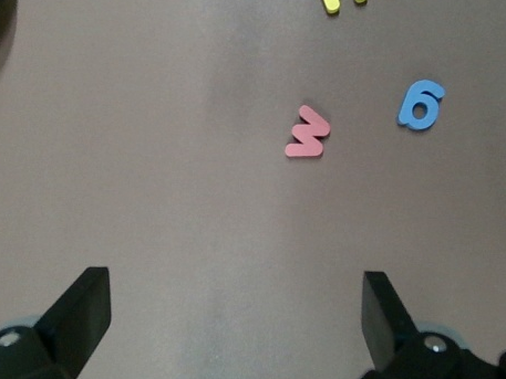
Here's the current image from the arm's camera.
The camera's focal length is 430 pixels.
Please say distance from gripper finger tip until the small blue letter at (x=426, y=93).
approximately 19.2 centimeters
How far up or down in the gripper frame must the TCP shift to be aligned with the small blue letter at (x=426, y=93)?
7.6 centimeters up
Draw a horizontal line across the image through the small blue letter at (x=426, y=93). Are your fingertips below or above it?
below
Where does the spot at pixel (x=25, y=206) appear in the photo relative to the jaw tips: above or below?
above
